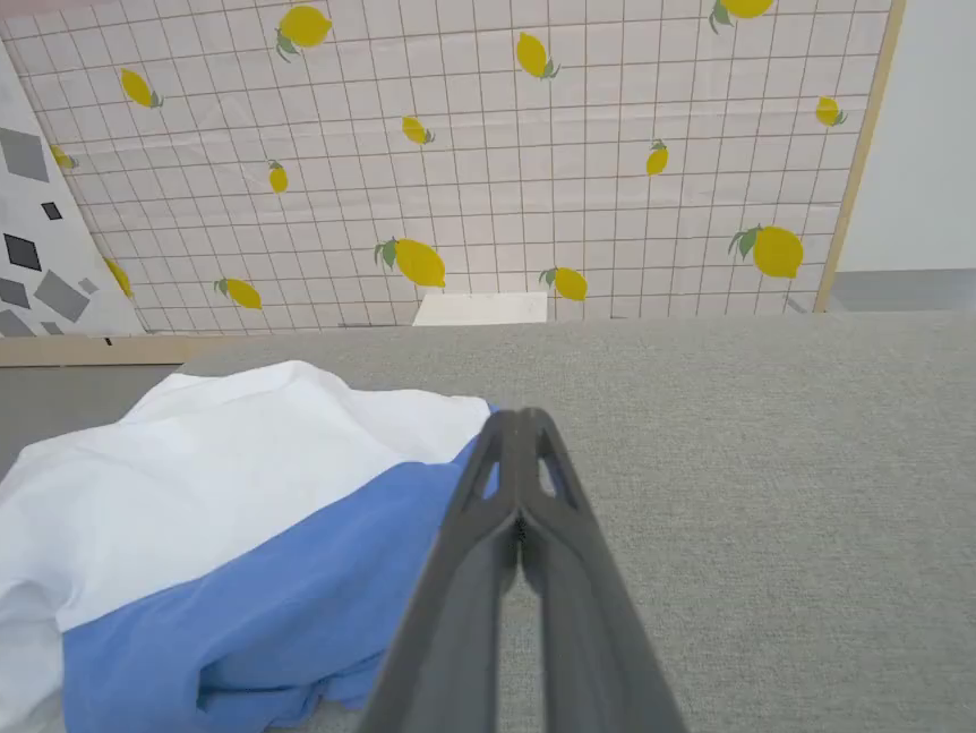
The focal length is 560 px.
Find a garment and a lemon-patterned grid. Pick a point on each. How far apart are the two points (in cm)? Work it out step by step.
Garment: pixel (164, 598), depth: about 19.7 cm
Lemon-patterned grid: pixel (467, 151), depth: about 85.7 cm
Difference in the image plane: about 44.4 cm
Depth difference = 85.7 - 19.7 = 66.0 cm
Straight-line distance = sqrt(difference in the image plane^2 + depth difference^2) = sqrt(44.4^2 + 66.0^2) = 79.5 cm
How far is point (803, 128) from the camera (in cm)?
79.3
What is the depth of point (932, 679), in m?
0.20
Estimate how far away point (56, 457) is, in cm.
22.3
